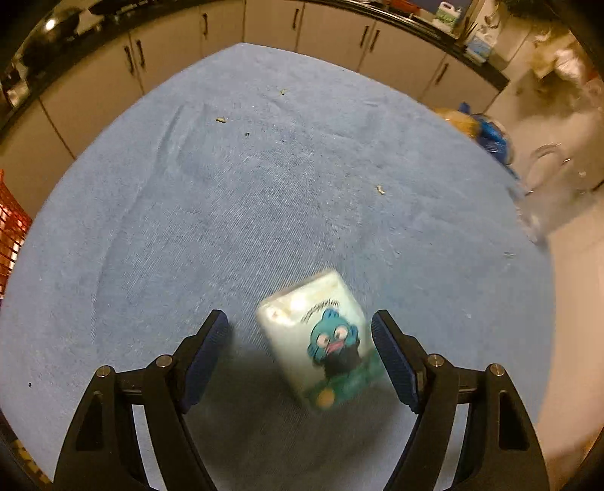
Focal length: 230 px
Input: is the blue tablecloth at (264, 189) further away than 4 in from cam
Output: yes
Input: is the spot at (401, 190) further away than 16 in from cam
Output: no
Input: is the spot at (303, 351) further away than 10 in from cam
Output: no
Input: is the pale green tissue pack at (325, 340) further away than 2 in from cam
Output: yes
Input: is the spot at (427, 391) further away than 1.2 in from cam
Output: yes
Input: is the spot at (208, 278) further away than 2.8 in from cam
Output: yes
